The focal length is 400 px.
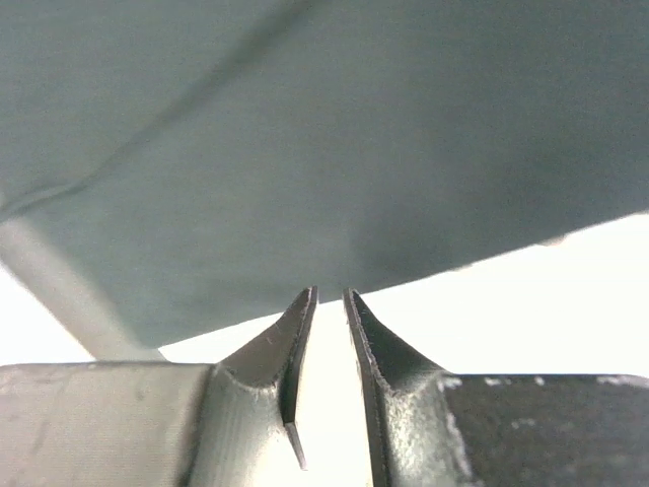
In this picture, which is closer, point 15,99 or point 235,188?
point 235,188

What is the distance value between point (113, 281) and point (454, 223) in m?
0.238

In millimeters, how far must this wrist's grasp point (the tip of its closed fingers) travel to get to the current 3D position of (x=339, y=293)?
48

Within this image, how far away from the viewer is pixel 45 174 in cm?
23.5

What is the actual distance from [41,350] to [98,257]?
228 millimetres

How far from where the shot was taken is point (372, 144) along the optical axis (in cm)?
14.4

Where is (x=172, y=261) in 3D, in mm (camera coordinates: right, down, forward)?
(-95, 7, 236)

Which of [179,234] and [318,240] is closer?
[318,240]

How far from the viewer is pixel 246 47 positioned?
0.143 m

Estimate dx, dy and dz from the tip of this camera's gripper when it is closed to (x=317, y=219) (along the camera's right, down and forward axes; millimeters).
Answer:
(-5, -31, 23)

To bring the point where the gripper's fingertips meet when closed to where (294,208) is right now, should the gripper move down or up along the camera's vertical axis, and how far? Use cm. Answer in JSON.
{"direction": "up", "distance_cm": 3.6}

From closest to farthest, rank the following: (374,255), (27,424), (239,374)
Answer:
(27,424) → (239,374) → (374,255)

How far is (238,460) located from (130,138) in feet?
0.635

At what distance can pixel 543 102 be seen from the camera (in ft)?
0.382

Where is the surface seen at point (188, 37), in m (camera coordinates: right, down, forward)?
(-0.055, -0.081, 0.150)

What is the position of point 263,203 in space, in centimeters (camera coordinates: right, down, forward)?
(-3.1, -2.1, 18.1)

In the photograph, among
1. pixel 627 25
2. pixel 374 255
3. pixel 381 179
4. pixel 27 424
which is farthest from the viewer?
pixel 374 255

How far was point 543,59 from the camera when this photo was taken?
111mm

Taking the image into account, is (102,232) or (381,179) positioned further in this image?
(102,232)

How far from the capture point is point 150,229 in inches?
8.93

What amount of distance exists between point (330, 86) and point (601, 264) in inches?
4.47

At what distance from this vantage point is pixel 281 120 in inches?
6.04

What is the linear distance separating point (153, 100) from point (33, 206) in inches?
5.83

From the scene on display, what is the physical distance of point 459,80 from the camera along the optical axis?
0.121 meters

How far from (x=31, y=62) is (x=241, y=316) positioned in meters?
0.165

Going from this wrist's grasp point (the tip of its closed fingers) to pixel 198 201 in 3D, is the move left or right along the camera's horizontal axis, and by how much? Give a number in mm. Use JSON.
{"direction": "left", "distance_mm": 66}

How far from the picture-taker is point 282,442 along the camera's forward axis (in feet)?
0.185
